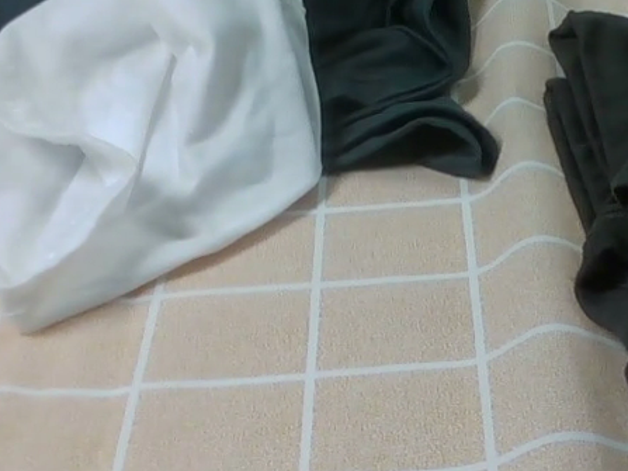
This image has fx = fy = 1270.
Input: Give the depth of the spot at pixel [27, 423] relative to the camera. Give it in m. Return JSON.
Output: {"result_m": 0.354}
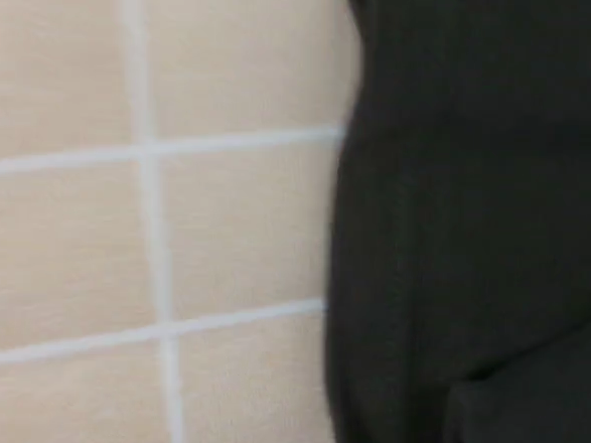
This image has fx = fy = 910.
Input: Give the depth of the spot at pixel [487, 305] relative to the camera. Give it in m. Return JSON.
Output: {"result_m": 0.205}
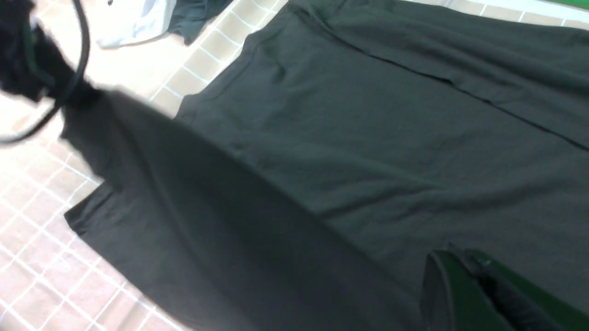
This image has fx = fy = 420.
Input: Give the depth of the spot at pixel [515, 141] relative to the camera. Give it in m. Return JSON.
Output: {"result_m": 0.425}
